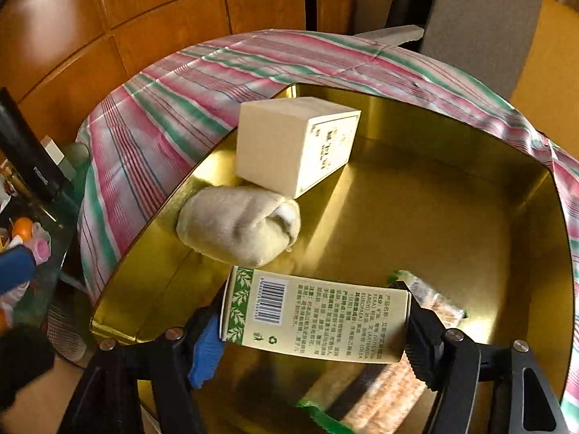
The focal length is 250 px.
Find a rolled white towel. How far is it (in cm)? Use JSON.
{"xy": [238, 225], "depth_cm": 13.5}
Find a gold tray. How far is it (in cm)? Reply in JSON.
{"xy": [517, 217], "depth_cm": 18.3}
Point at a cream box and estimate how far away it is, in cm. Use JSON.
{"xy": [290, 145], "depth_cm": 13.4}
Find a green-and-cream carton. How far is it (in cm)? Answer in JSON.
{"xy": [314, 316], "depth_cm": 9.1}
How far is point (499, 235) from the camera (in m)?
0.174
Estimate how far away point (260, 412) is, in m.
0.113
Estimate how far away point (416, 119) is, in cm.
20.0
